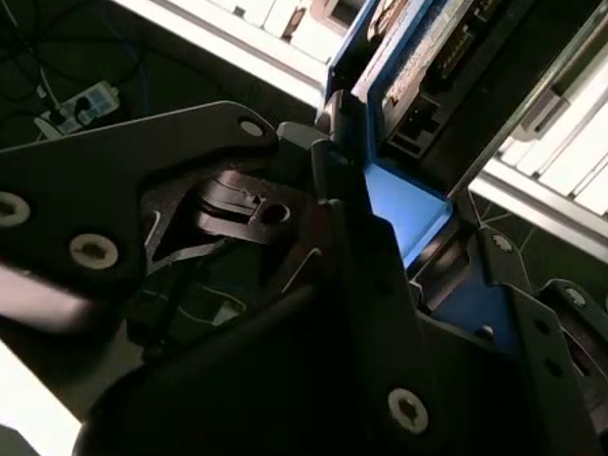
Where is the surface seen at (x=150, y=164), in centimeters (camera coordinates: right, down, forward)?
(-2.5, -1.1, 9.0)

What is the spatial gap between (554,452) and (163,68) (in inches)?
52.99

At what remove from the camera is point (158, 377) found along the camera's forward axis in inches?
2.58

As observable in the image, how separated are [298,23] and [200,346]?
374mm

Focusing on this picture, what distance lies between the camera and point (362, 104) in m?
0.153

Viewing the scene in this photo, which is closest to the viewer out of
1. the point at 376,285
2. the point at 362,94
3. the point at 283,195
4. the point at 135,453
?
the point at 135,453

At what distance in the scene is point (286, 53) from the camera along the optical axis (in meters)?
0.414

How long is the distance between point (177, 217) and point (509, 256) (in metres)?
0.075

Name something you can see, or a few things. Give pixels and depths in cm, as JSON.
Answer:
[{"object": "disk", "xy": [435, 27], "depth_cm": 12.7}]

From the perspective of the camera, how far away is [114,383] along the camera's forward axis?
0.065 meters

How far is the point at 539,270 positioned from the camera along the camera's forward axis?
5.083ft

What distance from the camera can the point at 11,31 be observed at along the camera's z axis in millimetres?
1279

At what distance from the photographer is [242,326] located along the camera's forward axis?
7.7 cm

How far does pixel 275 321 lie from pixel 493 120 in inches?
2.92

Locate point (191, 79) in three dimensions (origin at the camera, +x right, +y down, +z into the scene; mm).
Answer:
(-275, -362, 1304)

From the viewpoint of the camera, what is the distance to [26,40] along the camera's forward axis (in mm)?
1288

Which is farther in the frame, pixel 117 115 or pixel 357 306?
pixel 117 115

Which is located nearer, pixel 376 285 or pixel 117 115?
pixel 376 285
